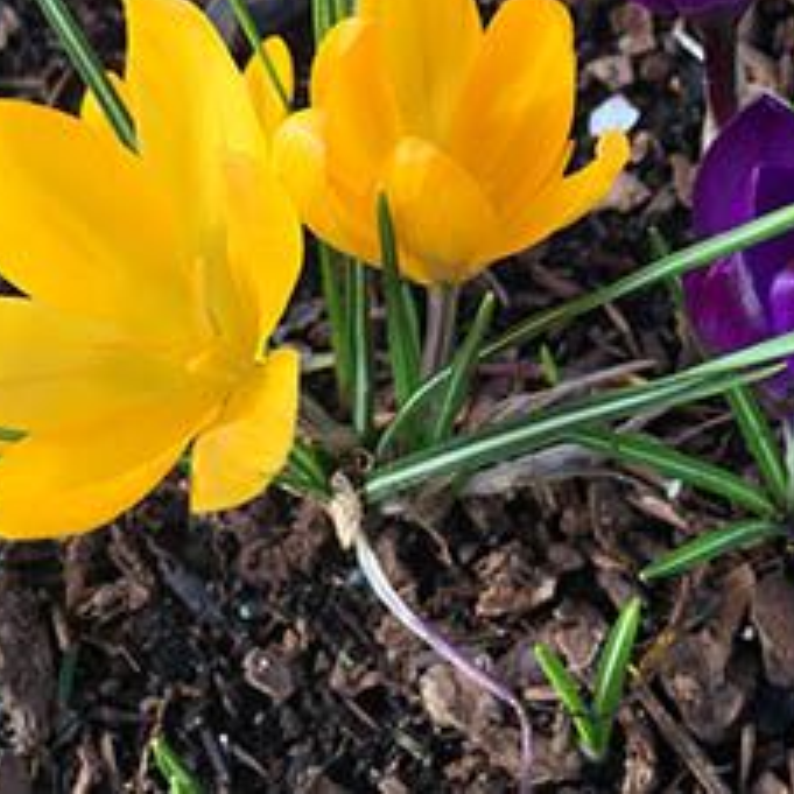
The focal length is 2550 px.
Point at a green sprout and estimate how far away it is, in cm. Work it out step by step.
Pixel: (606, 683)
Opposite edges: (582, 753), (631, 599)
Size in pixels = √((631 - 582)² + (753 - 599)²) = 162 px
Actual size ≈ 2.0 cm
Distance from the camera = focal length × actual size / size in pixels = 2550 × 2.0 / 162 = 31.5 cm
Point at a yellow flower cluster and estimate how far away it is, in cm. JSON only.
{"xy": [215, 239], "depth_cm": 28.7}
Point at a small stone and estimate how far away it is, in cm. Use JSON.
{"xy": [792, 634], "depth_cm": 33.1}
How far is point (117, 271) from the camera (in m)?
0.285
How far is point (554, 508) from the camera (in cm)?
34.3
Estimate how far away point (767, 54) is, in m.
0.377
